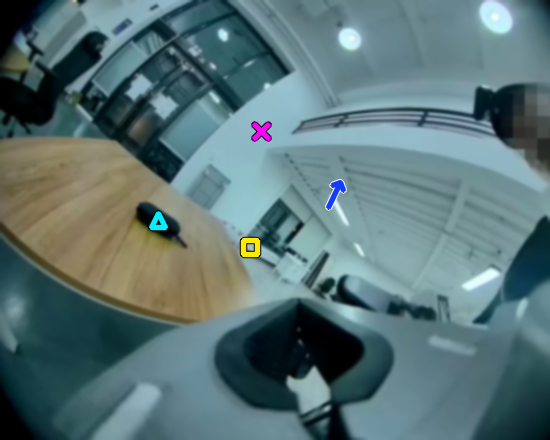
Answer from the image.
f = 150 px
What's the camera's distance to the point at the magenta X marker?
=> approximately 3.26 m
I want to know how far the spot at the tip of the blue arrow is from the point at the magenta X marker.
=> approximately 2.24 m
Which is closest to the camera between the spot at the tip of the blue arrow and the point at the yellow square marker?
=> the spot at the tip of the blue arrow
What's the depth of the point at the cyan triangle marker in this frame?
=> approximately 0.40 m
